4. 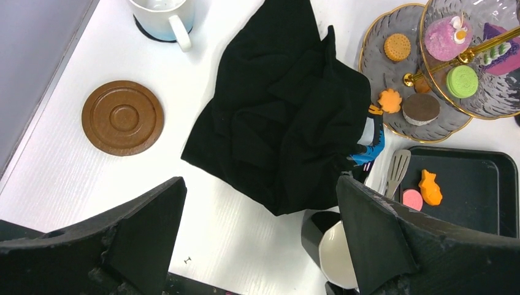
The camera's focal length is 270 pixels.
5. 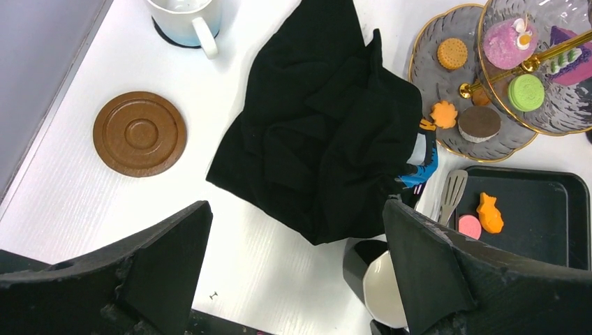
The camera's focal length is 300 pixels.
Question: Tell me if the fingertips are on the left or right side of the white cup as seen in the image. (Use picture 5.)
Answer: right

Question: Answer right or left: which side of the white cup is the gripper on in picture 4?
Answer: right

